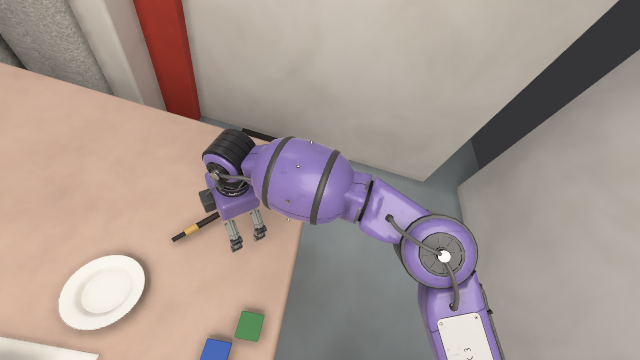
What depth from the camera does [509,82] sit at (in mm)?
1262

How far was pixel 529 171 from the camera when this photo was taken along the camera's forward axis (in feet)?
4.768

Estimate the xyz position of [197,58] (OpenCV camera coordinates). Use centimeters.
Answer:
(-70.1, -69.5, 142.4)

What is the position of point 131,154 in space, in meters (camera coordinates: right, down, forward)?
(-0.525, -0.071, 0.694)

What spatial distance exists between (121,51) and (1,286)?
1.133 m

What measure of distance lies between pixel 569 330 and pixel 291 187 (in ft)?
4.844

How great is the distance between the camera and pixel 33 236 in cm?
53.4

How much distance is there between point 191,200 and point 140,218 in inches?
4.63

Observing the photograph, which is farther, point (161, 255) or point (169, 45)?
point (169, 45)

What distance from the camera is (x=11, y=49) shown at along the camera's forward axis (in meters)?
1.232

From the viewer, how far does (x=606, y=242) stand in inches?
40.59

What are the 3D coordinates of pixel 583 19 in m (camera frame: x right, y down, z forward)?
(1.076, -0.655, 1.016)

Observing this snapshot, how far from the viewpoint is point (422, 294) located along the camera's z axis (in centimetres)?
35.8

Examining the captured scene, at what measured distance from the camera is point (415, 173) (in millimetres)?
1914

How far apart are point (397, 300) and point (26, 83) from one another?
5.768ft

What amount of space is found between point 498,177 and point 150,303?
193.6 centimetres

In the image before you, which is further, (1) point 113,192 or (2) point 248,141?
(1) point 113,192

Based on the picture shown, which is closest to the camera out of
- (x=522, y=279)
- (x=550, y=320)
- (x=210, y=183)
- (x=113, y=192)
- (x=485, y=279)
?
(x=210, y=183)

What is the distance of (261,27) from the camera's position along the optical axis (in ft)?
4.053

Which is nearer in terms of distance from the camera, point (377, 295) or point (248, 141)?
point (248, 141)

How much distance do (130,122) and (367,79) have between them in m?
1.102

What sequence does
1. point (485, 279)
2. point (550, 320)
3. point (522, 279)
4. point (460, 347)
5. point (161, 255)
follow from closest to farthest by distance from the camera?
point (460, 347), point (161, 255), point (550, 320), point (522, 279), point (485, 279)

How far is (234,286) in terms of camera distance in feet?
1.899
